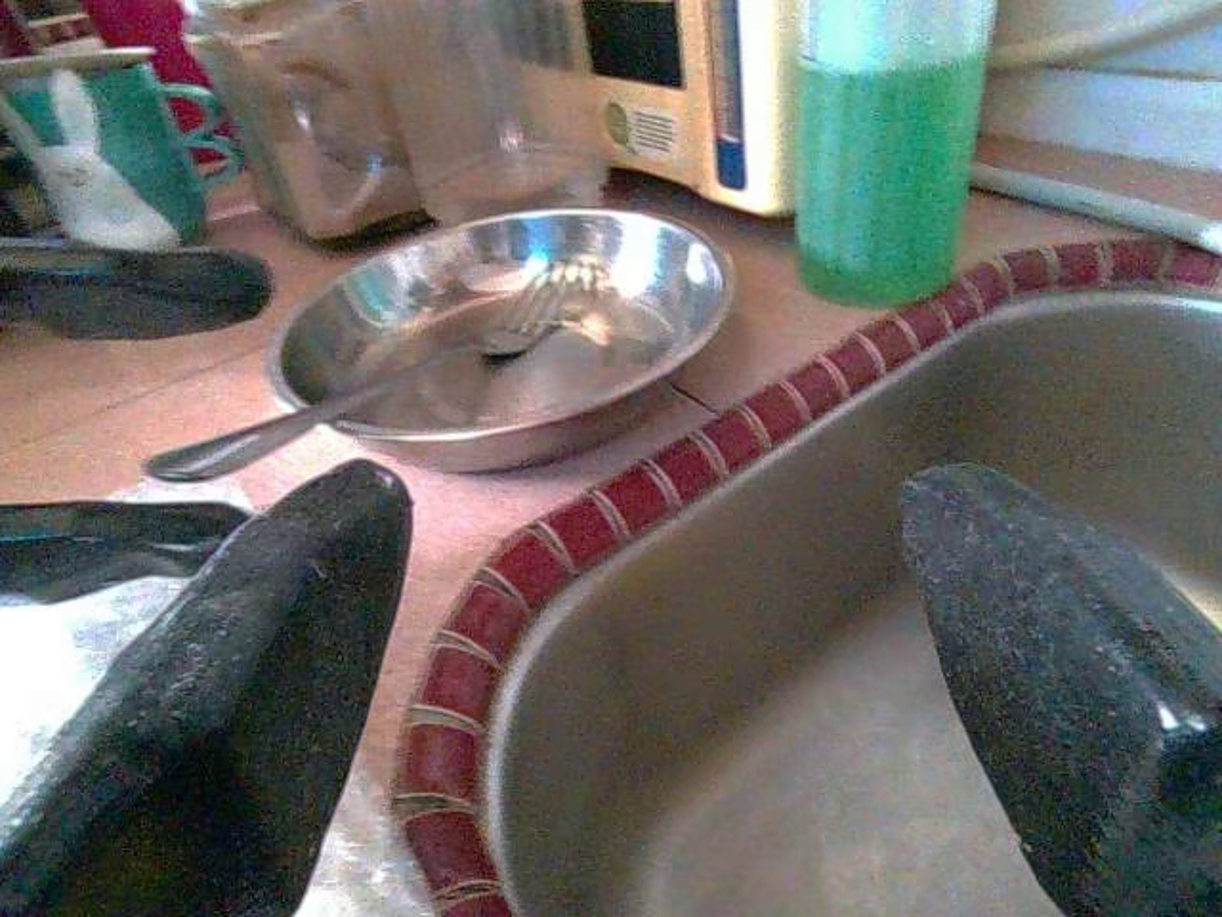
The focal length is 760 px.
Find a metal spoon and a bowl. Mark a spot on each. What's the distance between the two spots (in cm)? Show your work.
Metal spoon: pixel (531, 316), depth ≈ 31.1 cm
Bowl: pixel (340, 339), depth ≈ 29.0 cm
Offset across the image ≈ 7.2 cm
Depth offset = 31.1 - 29.0 = 2.1 cm
Total distance = √(offset across the image² + depth offset²) = √(7.2² + 2.1²) = 7.5 cm
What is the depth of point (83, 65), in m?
0.397
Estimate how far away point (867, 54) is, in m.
0.237
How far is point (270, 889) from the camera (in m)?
0.064
